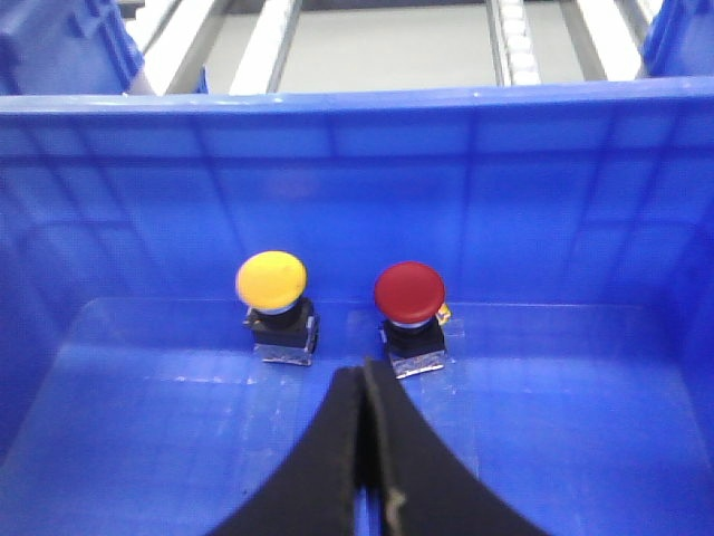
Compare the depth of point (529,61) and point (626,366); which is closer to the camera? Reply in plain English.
Point (626,366) is closer to the camera.
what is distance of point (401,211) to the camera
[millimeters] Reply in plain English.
Around 314 millimetres.
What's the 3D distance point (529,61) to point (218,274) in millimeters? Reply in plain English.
The distance is about 422 millimetres.
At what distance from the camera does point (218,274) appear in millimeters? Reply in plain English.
Estimated at 370 millimetres.
